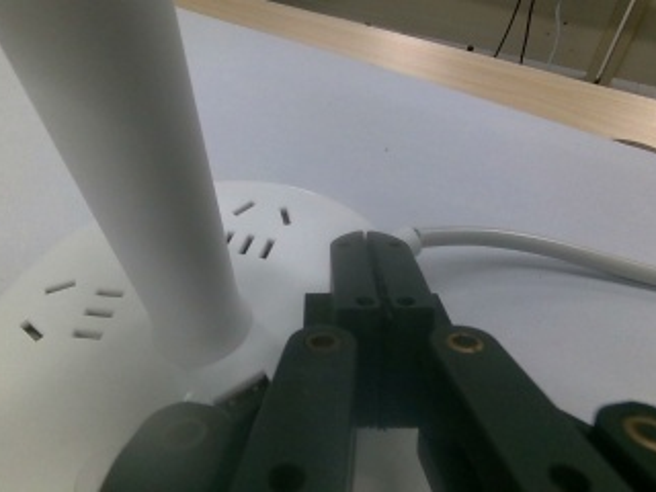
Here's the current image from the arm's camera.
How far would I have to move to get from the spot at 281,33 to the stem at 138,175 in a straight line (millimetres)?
328

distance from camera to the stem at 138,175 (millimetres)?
66

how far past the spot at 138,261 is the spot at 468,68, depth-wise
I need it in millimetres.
231

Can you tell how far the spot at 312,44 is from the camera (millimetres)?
339

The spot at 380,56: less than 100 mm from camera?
Nope.

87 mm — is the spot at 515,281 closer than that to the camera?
Nope.

